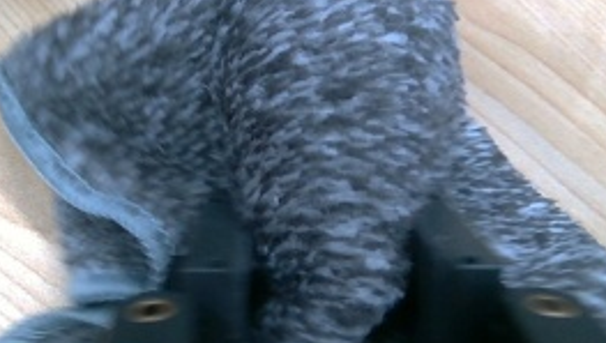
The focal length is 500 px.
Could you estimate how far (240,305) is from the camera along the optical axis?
73 millimetres

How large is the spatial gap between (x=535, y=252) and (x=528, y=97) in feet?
0.235

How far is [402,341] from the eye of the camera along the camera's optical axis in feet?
0.267

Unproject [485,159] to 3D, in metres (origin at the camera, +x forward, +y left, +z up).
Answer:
(0.109, -0.039, 0.002)

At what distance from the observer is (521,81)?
153 millimetres

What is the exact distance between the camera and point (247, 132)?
0.277ft

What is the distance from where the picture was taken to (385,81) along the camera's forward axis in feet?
0.275

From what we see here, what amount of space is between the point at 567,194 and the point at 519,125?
0.023m

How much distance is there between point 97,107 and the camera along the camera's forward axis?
0.090 metres

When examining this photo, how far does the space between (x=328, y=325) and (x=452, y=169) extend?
43 millimetres

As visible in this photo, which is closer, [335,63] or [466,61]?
[335,63]

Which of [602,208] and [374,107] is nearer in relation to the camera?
[374,107]

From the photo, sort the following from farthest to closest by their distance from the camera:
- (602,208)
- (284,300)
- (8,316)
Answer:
(602,208) → (8,316) → (284,300)

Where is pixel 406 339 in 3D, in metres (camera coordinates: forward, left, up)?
(0.081, -0.017, -0.027)

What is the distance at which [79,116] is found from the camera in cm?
9.0

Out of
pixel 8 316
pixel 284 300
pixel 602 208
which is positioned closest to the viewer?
pixel 284 300

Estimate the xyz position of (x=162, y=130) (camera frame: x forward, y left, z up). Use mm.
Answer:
(91, 26, 8)

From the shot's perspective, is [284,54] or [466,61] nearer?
[284,54]

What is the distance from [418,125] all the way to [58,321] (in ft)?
0.224

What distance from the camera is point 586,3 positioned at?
6.69 inches

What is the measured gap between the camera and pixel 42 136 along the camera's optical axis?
8.8 cm

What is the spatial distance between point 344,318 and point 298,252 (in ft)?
0.040
